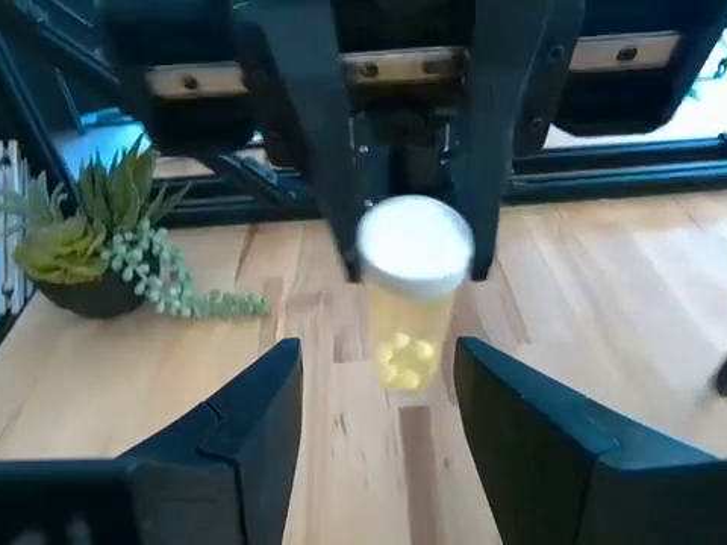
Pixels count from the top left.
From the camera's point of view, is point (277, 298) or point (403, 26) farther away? point (277, 298)
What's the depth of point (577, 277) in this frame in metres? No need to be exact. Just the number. 0.41
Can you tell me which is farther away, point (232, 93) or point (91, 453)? point (91, 453)
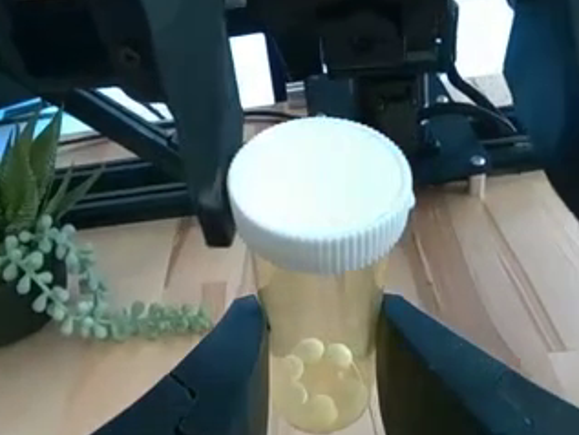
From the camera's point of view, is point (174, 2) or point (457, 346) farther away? point (174, 2)
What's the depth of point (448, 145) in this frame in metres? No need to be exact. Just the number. 0.45
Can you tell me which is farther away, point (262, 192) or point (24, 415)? point (24, 415)
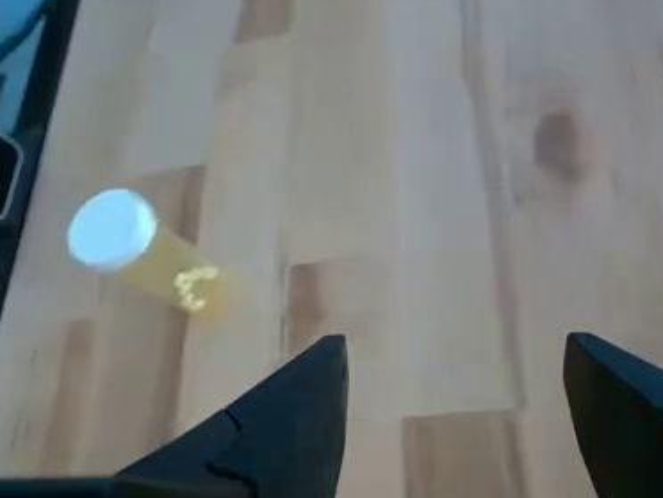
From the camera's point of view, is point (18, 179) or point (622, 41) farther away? point (18, 179)
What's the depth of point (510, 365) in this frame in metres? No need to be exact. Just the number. 0.19
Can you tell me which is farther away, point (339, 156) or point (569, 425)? point (339, 156)
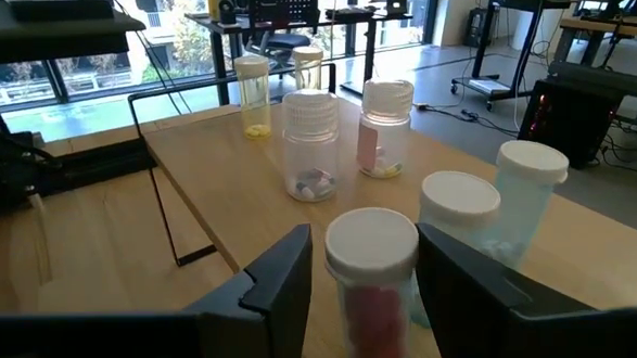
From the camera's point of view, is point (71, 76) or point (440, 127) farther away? point (71, 76)
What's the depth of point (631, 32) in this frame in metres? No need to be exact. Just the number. 2.10
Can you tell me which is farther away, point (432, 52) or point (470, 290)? point (432, 52)
